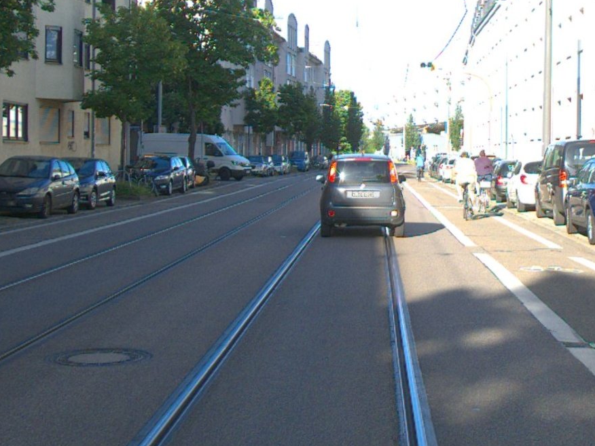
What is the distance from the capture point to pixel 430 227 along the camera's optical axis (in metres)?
23.3

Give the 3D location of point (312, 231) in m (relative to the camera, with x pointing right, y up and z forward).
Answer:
(0.30, -0.17, 21.48)

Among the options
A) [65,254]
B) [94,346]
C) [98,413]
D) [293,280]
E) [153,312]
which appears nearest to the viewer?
[98,413]

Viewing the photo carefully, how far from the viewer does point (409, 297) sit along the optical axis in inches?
460

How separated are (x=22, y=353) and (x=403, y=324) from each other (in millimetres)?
3391

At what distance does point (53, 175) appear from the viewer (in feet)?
94.6

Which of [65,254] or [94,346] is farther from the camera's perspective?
[65,254]

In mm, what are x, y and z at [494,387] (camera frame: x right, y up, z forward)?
(1301, -1033, 7214)

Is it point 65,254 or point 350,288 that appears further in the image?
point 65,254

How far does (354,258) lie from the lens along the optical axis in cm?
1620

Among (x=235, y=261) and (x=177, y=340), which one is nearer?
(x=177, y=340)

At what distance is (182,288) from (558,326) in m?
4.55

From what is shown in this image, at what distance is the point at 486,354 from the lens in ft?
28.0

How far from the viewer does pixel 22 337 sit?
31.1 feet

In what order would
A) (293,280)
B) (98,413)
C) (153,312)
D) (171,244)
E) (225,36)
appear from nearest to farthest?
(98,413) → (153,312) → (293,280) → (171,244) → (225,36)

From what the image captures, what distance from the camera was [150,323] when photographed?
1005cm

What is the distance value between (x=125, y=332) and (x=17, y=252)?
8563 millimetres

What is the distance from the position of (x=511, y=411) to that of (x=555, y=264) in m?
9.30

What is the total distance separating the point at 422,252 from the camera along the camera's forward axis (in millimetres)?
16950

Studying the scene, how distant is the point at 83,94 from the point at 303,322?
109ft

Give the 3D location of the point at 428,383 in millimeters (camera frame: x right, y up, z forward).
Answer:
(874, -1022, 7357)

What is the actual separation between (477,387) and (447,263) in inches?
322

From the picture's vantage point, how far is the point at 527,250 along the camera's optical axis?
18266mm
